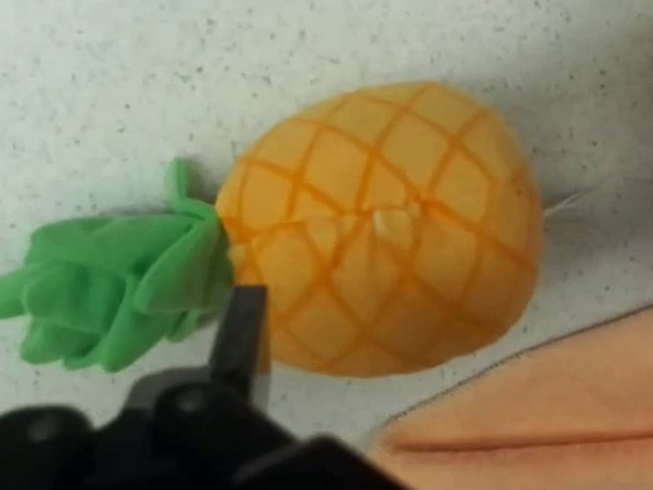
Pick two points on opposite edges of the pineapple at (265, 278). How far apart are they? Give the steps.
True size ≈ 15.4 cm
Edge pixels: (61, 360), (530, 173)
Apparent size = √((530 − 61)² + (360 − 173)²) = 505 px
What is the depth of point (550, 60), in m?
0.297
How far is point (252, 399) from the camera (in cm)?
12.8
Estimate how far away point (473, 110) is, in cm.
23.8
